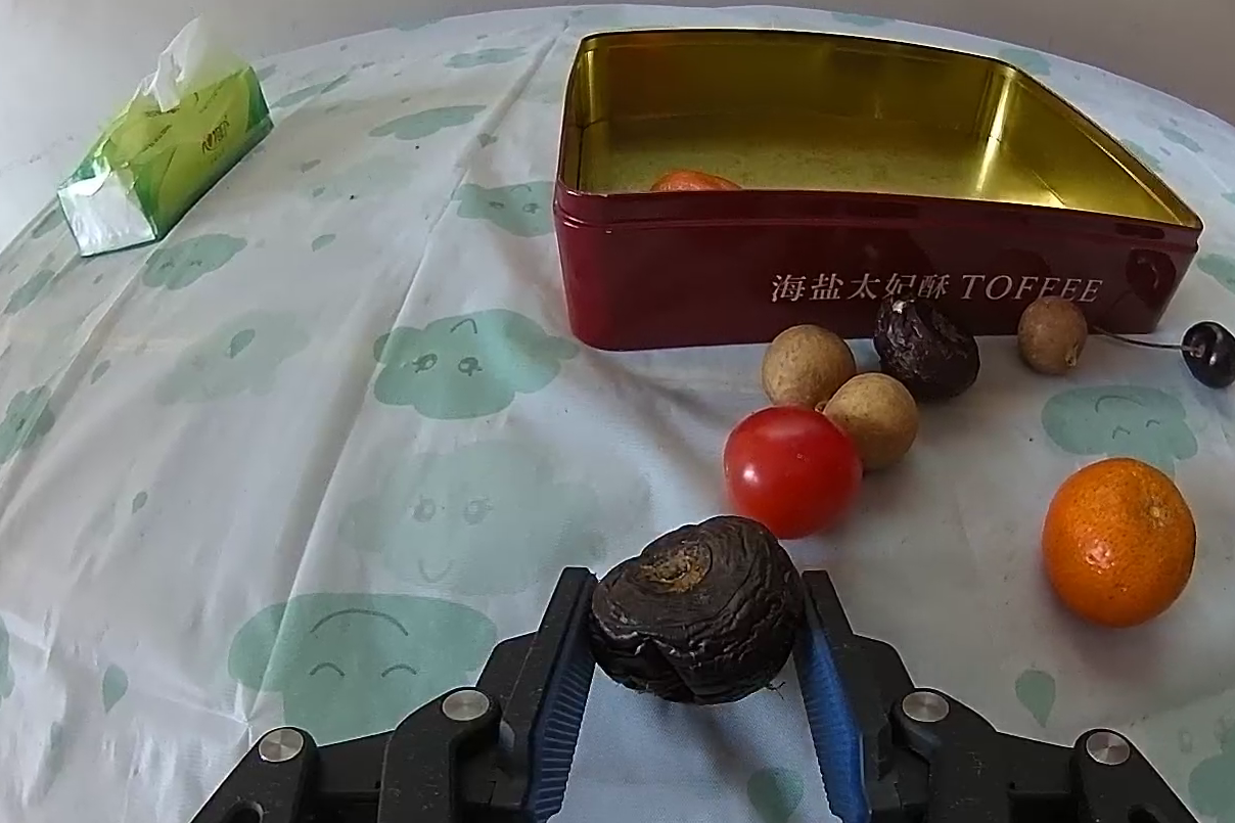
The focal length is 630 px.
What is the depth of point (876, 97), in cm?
29.8
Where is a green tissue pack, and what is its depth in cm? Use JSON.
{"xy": [197, 115], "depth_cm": 25.4}
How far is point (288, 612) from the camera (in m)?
0.125
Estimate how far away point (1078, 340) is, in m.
0.172
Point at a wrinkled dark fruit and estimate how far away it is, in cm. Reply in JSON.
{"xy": [697, 618], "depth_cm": 10.0}
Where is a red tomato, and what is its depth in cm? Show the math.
Location: (788, 461)
Edges: (730, 434), (850, 504)
Apparent size = sqrt((850 - 730)**2 + (504 - 434)**2) = 139 px
Physical size ~ 3.1 cm
Depth = focal length * physical size / apparent size = 630 * 3.1 / 139 = 14.1 cm
